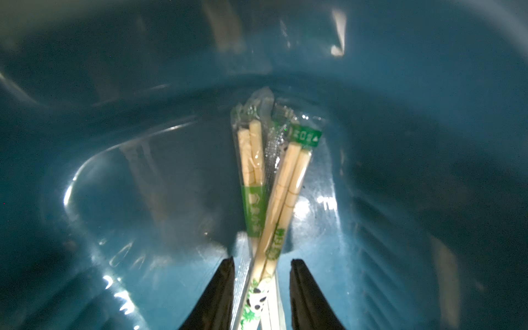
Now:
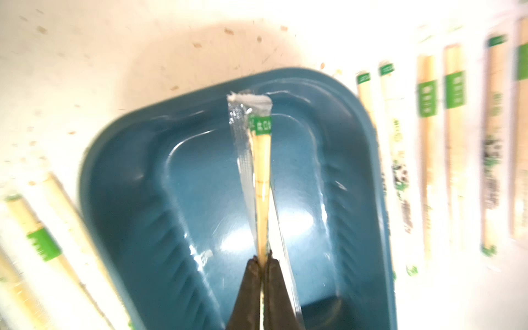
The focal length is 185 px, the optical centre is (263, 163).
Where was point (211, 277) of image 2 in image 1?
out of view
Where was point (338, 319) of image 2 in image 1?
out of view
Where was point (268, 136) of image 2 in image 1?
moved
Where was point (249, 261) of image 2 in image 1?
moved
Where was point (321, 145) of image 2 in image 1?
[353, 163]
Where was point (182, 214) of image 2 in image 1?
[112, 274]
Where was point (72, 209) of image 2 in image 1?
out of view
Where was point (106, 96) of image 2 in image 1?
out of view
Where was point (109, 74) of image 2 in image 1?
out of view
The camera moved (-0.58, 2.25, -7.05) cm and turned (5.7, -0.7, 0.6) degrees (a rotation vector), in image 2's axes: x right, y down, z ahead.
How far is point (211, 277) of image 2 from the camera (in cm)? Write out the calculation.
In image 1: out of view, so can't triangulate
Depth by eye ≈ 17.8 cm
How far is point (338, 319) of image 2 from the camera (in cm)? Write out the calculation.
In image 1: out of view, so can't triangulate
Depth by eye ≈ 18.8 cm
